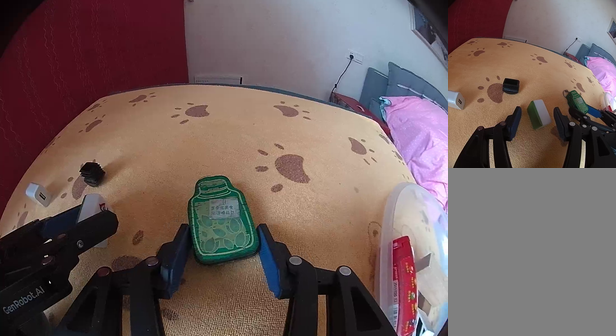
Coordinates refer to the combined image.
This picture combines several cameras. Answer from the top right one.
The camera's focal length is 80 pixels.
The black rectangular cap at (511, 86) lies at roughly 130mm from the camera.
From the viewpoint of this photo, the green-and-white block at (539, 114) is 104mm away.
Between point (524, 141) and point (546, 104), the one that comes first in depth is point (524, 141).
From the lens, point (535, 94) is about 158mm away.
